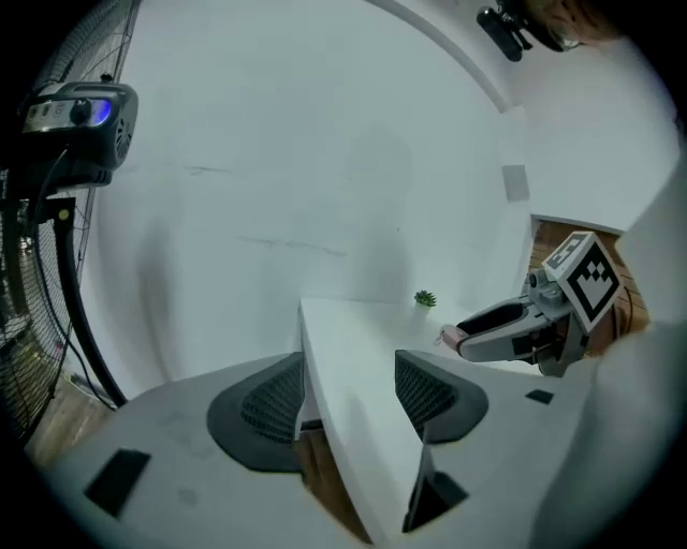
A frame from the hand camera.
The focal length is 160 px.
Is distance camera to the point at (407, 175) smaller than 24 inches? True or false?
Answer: true
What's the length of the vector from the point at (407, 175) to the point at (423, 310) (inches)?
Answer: 16.9 inches
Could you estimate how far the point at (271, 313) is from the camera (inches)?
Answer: 16.3 inches
